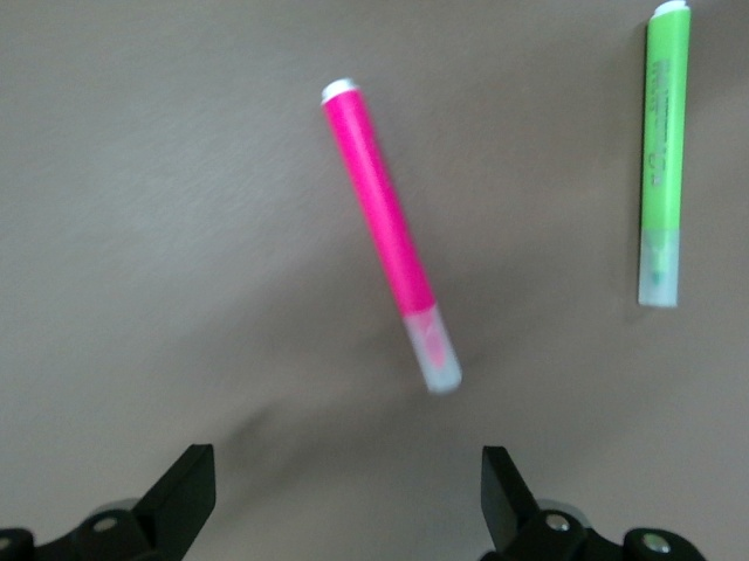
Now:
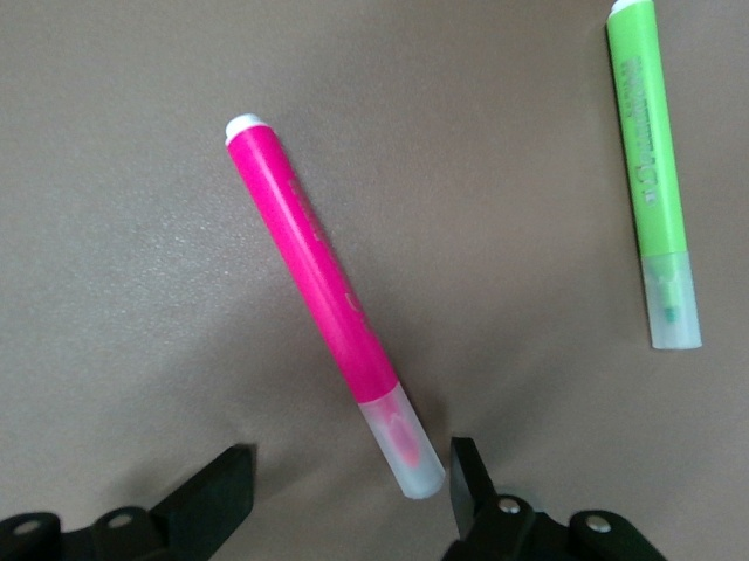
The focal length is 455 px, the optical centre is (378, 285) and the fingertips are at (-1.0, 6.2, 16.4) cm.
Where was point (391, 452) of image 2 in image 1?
[423, 355]
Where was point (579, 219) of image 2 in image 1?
[596, 192]
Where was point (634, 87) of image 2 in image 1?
[660, 85]
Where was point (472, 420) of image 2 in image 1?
[485, 341]
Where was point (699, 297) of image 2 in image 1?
[682, 267]
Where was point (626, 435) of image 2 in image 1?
[604, 368]
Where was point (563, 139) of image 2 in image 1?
[593, 123]
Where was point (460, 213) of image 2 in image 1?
[499, 176]
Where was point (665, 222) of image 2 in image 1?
[665, 203]
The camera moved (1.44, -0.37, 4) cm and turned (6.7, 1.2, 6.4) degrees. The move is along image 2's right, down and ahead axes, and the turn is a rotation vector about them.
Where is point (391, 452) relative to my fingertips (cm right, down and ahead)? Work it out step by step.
In image 1: (423, 355)
Lens distortion: small
Corrected for the turn = (423, 355) rotated by (-6.7, -1.2, -6.4) degrees = (425, 405)
Shift in y = 405 - 452 = -47 px
Pixels from centre = 405 - 285 = 120 px
Depth = (focal length · move down - pixels from centre · move ahead) / shift = (455 · (-0.37) - 120 · 4) / (-47) = (-168.35 - 480) / (-47) = -648.35 / (-47) = 13.8 cm
Right of the camera = (x - centre x) · depth / focal length = (391 - 378) · 13.8 / 455 = 0.4 cm
Down from the camera = (y - centre y) · depth / focal length = (452 - 285) · 13.8 / 455 = 5.1 cm
Offset = (right, down, depth) - fingertips = (0.4, 5.1, 13.8) - (-1.0, 6.2, 16.4) = (1.4, -1.1, -2.6) cm
Is that point where the fingertips would close? maybe
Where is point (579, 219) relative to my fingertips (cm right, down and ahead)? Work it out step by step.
In image 1: (596, 192)
Lens distortion: small
Corrected for the turn = (596, 192) rotated by (-6.7, -1.2, -6.4) degrees = (572, 225)
Shift in x = 572 - 579 = -7 px, too small to triangulate
Depth by eye ≈ 15.8 cm
Right of the camera = (x - centre x) · depth / focal length = (579 - 378) · 15.8 / 455 = 7.0 cm
Down from the camera = (y - centre y) · depth / focal length = (219 - 285) · 15.8 / 455 = -2.3 cm
Offset = (right, down, depth) - fingertips = (7.0, -2.3, 15.8) - (-1.0, 6.2, 16.4) = (8.0, -8.5, -0.6) cm
Is that point where the fingertips would close? no
